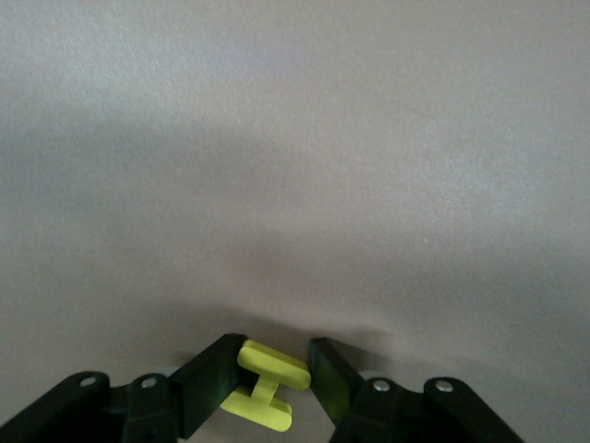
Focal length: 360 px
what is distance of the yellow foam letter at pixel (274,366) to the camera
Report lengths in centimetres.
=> 14.1 cm.
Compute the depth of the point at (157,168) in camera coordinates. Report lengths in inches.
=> 5.5 in.
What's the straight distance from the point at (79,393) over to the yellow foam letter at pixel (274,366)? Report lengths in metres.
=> 0.068 m.
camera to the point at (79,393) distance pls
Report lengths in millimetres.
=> 96 mm.
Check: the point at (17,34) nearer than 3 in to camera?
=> Nope.
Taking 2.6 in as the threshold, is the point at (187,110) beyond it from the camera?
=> Yep.
